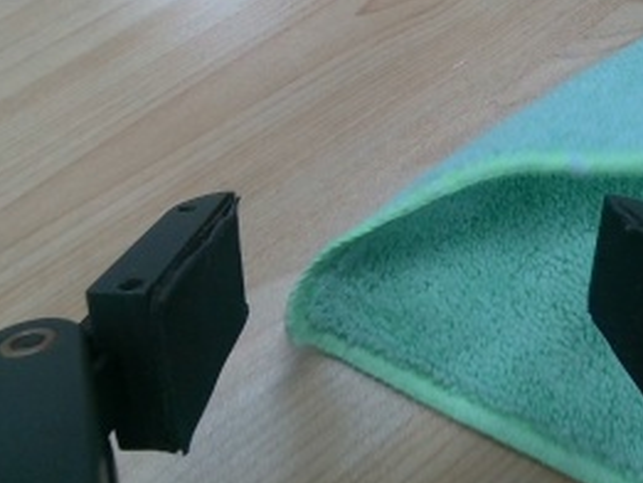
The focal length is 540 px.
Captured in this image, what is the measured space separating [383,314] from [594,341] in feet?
0.172

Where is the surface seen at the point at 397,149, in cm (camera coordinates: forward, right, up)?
(15.5, 2.3, 2.7)

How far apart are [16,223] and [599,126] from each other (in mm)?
167

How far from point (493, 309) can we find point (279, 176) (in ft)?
0.233

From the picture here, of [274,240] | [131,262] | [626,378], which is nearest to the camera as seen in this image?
[131,262]

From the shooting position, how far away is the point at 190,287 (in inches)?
3.28

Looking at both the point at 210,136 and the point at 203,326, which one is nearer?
the point at 203,326

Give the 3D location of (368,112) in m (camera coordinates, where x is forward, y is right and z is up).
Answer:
(0.162, 0.015, 0.039)

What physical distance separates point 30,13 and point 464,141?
0.156 meters

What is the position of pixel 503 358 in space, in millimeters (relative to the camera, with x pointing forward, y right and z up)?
(129, 46, -29)

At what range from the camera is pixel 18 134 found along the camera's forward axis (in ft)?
0.579

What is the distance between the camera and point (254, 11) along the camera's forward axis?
7.19 inches

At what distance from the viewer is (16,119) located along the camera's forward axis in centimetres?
17.9

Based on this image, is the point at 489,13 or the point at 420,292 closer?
the point at 420,292

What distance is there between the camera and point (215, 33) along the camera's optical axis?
0.181 meters

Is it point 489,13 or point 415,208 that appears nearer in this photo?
point 415,208

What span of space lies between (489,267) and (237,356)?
0.225 ft

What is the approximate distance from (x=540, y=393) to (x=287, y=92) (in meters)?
0.114

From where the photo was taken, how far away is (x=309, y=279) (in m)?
0.142

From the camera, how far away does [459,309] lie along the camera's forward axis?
0.135 meters

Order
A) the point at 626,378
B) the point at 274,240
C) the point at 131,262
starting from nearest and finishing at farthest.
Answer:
the point at 131,262, the point at 626,378, the point at 274,240

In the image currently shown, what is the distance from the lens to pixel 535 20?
6.53 inches

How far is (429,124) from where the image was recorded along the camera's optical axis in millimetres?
157
